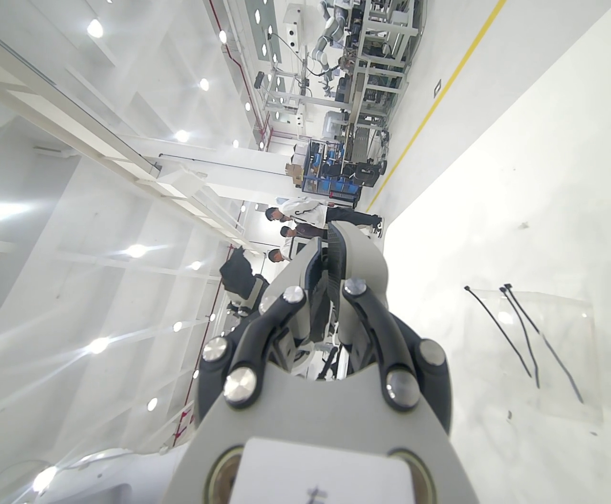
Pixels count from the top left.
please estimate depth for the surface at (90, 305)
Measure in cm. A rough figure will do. Approximately 511 cm.
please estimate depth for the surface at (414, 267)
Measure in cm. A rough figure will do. Approximately 51 cm.
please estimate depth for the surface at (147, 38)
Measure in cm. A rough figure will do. Approximately 525 cm.
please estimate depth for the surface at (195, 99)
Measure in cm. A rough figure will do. Approximately 653 cm.
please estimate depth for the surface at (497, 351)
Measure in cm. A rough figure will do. Approximately 25 cm.
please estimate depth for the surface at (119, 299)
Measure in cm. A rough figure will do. Approximately 550 cm.
